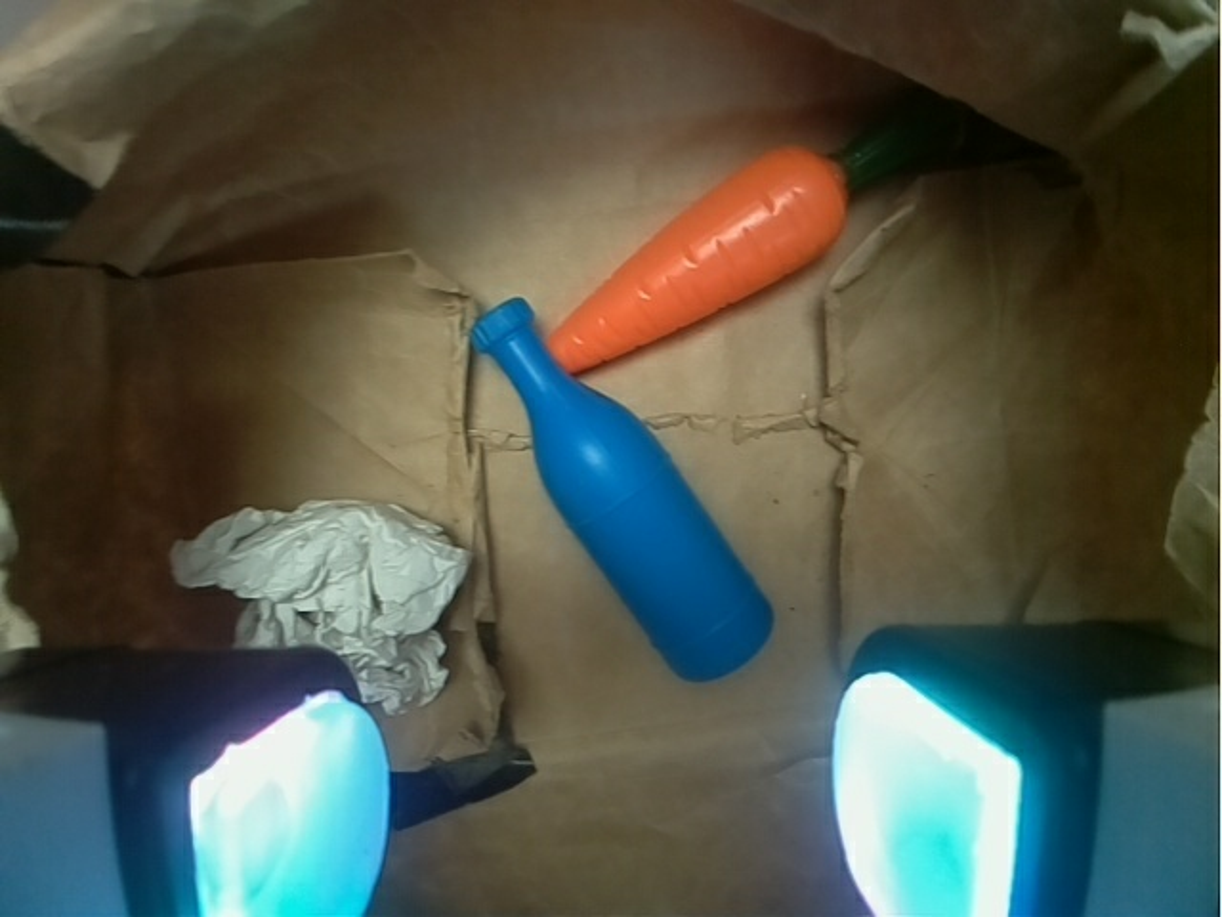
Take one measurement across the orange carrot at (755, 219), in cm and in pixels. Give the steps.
Physical span ≈ 2.8 cm
Edges: (727, 178), (791, 273)
Apparent span = √((791 − 727)² + (273 − 178)²) = 115 px
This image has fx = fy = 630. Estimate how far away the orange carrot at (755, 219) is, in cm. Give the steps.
Depth = focal length × physical span ÷ apparent span = 630 × 2.8 ÷ 115 = 15.3 cm
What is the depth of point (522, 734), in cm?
19.0
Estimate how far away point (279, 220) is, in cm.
16.9
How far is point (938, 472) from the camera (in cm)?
17.8
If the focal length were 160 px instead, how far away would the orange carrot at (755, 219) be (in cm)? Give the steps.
Depth = focal length × physical span ÷ apparent span = 160 × 2.8 ÷ 115 = 3.9 cm
